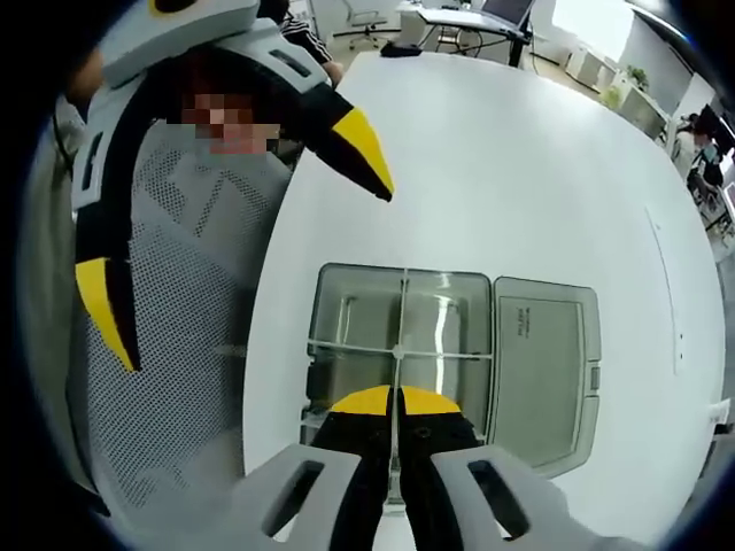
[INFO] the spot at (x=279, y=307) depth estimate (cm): 20.3
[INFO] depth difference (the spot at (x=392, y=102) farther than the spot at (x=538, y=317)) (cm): 13.9
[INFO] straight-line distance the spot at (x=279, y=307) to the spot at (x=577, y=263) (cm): 30.4
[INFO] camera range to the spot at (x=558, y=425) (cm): 13.7
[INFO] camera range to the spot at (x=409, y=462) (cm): 5.8
